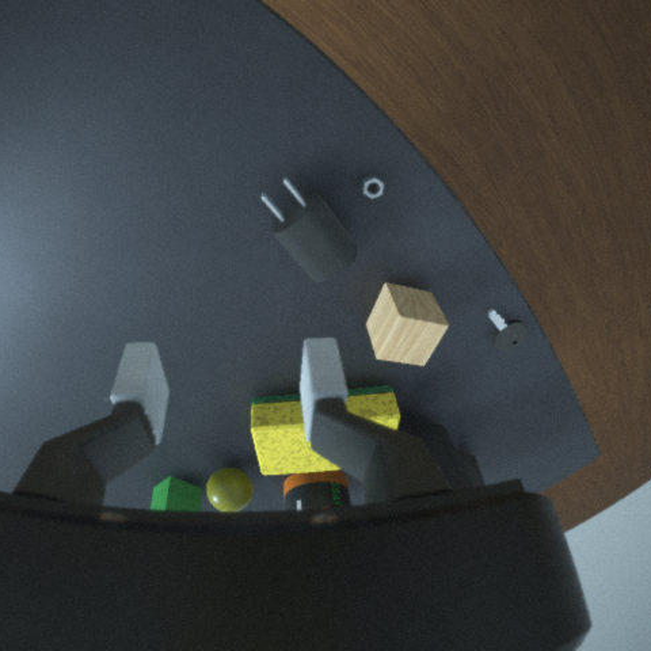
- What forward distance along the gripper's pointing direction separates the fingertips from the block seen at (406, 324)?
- 0.078 metres
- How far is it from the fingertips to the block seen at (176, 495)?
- 0.308 metres
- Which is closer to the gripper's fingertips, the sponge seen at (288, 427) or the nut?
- The nut
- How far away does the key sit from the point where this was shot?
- 0.244 metres
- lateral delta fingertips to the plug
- 0.033 metres right
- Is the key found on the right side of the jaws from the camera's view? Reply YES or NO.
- YES
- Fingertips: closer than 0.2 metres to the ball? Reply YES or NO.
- NO
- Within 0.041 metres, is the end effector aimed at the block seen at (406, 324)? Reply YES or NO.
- NO
